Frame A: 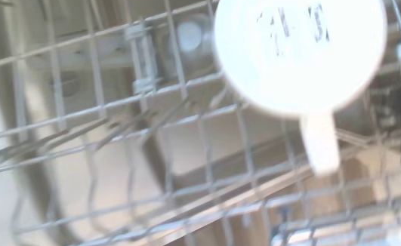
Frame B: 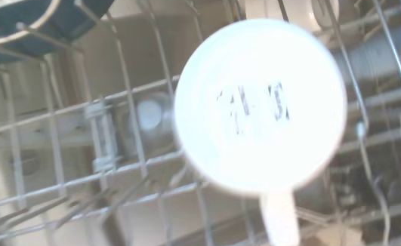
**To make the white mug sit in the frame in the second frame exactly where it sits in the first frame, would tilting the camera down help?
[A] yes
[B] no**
A

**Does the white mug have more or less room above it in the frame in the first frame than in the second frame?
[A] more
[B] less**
B

